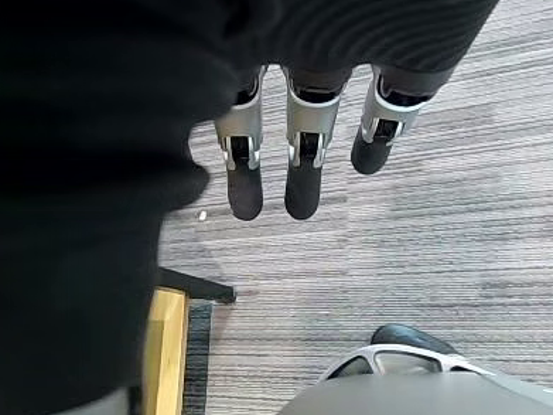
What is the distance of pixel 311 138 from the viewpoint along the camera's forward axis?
0.142 metres

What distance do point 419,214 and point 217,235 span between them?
312mm

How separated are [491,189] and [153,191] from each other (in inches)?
22.41

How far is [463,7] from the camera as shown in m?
0.072

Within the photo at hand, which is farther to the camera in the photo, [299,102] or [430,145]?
[430,145]

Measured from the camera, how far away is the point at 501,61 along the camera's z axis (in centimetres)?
58.2

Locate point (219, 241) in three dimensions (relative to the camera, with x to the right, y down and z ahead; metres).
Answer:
(-0.091, 0.055, 0.679)

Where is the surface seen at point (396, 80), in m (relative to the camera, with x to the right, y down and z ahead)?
(0.029, -0.031, 0.104)

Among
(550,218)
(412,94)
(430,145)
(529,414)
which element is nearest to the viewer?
(412,94)

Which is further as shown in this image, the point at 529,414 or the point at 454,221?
the point at 454,221

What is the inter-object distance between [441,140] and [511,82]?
0.115m

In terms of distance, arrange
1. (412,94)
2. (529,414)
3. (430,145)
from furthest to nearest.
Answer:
(430,145)
(529,414)
(412,94)

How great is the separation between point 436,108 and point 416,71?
549 millimetres

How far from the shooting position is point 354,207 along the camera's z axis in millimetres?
608

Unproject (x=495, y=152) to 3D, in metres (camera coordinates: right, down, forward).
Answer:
(0.285, -0.071, 0.553)

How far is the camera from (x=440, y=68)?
0.097 metres

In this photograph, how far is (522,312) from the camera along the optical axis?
49.2 centimetres

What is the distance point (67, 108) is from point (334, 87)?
8.2 centimetres

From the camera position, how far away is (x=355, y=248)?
0.592m

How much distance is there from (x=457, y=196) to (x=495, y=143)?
84 mm

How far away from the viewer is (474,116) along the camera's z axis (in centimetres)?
57.6

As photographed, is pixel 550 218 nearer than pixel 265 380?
Yes

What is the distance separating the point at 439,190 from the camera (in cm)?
56.8
